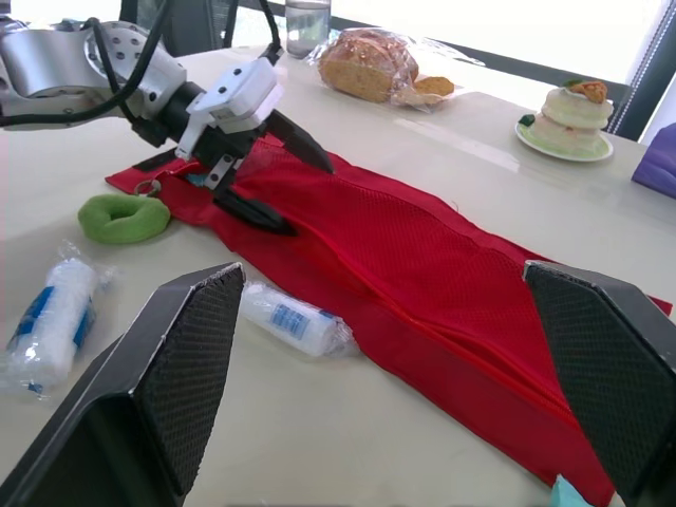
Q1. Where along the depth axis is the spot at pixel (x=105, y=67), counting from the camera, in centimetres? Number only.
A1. 27.4

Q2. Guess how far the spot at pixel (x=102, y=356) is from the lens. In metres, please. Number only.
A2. 0.063

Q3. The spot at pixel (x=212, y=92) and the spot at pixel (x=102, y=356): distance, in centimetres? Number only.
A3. 26.7

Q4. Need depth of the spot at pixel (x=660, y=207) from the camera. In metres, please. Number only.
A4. 0.435

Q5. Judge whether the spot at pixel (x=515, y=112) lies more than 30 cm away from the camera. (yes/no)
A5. Yes

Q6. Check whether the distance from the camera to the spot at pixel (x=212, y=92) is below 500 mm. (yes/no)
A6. Yes

